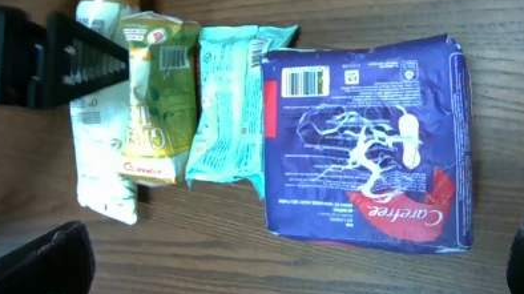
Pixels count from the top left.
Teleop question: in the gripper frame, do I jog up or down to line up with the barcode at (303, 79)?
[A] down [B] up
[A] down
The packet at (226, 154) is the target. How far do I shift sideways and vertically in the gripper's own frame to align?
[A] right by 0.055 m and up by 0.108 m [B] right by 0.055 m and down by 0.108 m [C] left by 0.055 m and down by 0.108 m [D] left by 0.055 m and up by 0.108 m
[C] left by 0.055 m and down by 0.108 m
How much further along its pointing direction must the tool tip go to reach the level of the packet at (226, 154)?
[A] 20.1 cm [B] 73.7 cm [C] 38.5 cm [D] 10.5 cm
[A] 20.1 cm
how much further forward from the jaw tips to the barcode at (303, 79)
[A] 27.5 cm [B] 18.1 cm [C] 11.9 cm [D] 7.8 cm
[B] 18.1 cm
